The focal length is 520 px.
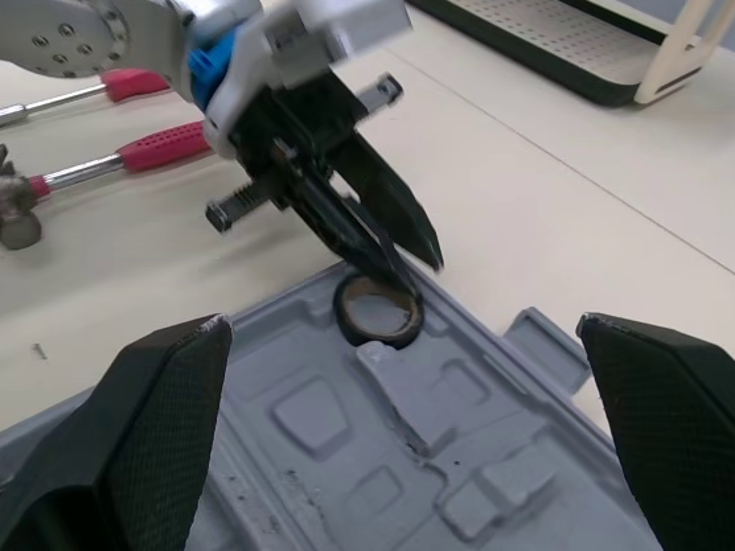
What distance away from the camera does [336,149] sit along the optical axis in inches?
9.46

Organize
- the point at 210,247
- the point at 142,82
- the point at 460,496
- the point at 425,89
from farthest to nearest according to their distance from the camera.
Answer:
the point at 425,89 > the point at 142,82 > the point at 210,247 > the point at 460,496

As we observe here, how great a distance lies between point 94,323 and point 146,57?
0.418 ft

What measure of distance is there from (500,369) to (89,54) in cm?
23.5

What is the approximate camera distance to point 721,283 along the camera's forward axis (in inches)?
12.17

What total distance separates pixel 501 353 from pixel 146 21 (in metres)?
0.22

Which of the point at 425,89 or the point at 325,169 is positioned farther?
the point at 425,89

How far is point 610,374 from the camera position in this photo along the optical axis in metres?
0.09

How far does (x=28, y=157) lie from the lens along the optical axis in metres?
0.32

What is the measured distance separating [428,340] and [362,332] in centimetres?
3.2

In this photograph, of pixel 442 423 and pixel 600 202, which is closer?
pixel 442 423

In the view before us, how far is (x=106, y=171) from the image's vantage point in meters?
0.30

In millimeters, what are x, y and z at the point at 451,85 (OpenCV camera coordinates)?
(71, -161, 439)

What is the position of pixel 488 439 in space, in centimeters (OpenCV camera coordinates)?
(5.0, 6.9, 21.3)

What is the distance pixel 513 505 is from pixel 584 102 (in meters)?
0.38

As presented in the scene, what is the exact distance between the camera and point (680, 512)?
7.2 cm

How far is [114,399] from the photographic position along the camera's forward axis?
65 millimetres

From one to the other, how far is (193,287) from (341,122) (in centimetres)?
11.2

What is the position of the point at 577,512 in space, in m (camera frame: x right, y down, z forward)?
(0.082, 0.093, 0.198)

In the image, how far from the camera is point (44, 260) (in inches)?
10.42

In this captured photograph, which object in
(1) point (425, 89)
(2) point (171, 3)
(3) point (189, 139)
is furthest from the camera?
(1) point (425, 89)

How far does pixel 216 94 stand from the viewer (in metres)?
0.22
